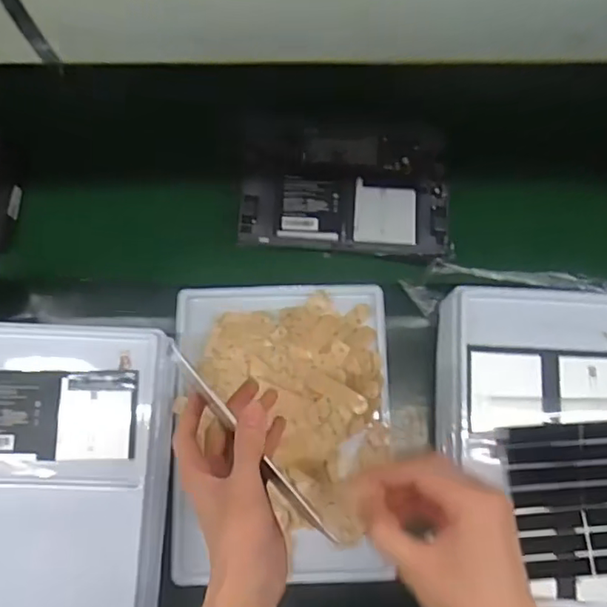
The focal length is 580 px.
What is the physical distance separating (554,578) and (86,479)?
475 mm

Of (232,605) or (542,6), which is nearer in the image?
(542,6)

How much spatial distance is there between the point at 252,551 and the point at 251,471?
49 mm

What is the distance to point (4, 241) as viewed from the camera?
717 millimetres

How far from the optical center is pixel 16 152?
728 mm

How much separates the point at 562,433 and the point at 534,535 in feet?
0.346

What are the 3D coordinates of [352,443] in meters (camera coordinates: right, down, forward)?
(0.055, 0.157, 0.651)

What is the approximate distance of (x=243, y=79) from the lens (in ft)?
2.439

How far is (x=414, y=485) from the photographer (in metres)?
0.370

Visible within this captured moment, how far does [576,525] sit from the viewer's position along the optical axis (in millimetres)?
580

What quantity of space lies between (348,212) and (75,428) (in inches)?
15.55

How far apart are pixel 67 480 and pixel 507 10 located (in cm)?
55.1

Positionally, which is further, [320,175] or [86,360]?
[320,175]

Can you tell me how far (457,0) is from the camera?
1.008 feet

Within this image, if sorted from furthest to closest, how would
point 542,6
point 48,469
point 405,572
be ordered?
point 48,469 → point 405,572 → point 542,6

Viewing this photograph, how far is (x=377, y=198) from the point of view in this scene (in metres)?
0.725

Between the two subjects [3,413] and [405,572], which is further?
[3,413]

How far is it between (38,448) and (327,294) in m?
0.353

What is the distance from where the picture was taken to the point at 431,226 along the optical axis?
716 mm

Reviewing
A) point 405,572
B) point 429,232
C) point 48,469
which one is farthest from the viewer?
point 429,232

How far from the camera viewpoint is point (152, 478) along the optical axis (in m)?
0.591

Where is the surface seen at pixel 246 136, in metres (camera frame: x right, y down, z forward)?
(-0.074, -0.215, 0.748)

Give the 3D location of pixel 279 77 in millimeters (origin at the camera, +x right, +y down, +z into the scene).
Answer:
(-31, -289, 742)
